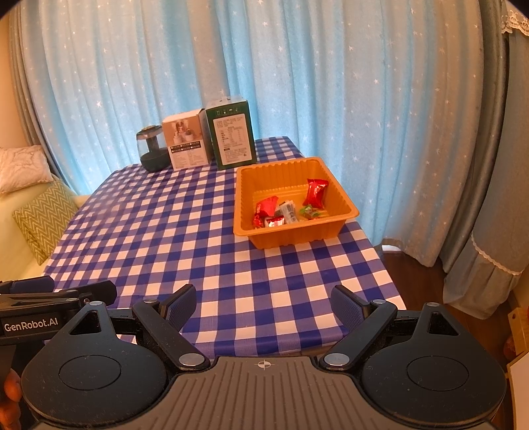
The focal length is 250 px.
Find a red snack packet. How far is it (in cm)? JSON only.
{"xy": [316, 185], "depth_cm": 51.6}
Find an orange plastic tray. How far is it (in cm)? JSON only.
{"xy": [283, 179], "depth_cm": 61.2}
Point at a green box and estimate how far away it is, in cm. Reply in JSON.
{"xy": [226, 115], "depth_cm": 65.6}
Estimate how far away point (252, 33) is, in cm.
72.0
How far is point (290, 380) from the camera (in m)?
0.050
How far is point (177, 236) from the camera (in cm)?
52.0
